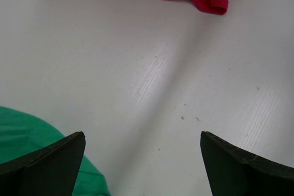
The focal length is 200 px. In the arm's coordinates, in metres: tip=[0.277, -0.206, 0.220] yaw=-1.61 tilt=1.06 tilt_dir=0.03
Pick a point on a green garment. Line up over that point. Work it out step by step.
Green garment: pixel (13, 137)
Going straight down, the gripper lands at: (160, 142)
Error right in the image ≈ -0.252 m
Error up in the image ≈ 0.011 m
Image right, in the arm's axes = (cos(yaw), sin(yaw)) = (cos(-1.61), sin(-1.61)) = (-0.039, -0.999)
Image up, in the arm's axes = (-sin(yaw), cos(yaw)) = (0.999, -0.039)
Move = error right × image right + error up × image up = -0.252 × (-0.039, -0.999) + 0.011 × (0.999, -0.039) = (0.021, 0.251) m
New position = tip + move = (0.277, -0.206) + (0.021, 0.251) = (0.298, 0.045) m
Length of the move = √(0.021² + 0.251²) = 0.252 m
Lined up already (within 0.02 m)? 0.252 ≥ 0.02, so no
